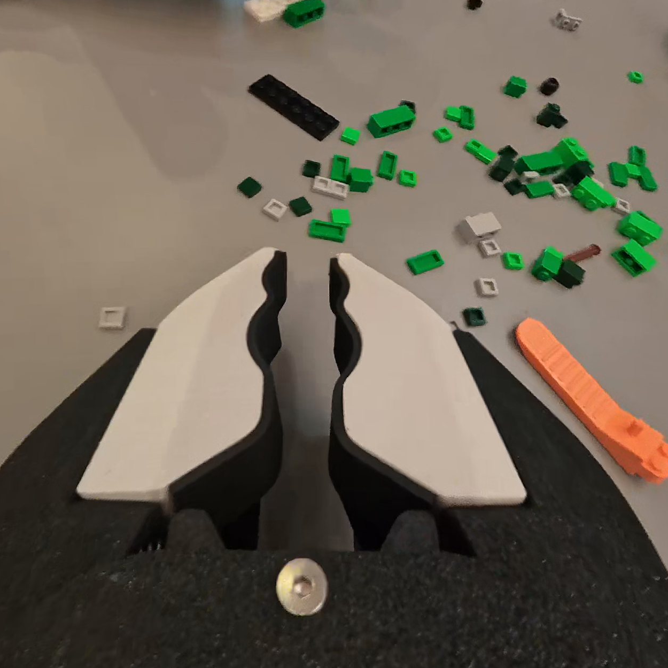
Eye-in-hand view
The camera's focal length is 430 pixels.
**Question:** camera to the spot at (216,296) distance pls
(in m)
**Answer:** It's about 0.103 m away.

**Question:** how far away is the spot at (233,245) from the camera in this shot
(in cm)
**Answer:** I'd say 17.6 cm.

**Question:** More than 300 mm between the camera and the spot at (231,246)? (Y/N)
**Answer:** N

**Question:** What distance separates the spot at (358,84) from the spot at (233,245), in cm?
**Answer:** I get 13.1 cm.

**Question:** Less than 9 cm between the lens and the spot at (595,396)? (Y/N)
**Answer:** N

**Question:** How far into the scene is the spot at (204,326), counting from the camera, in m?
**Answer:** Close to 0.093 m.

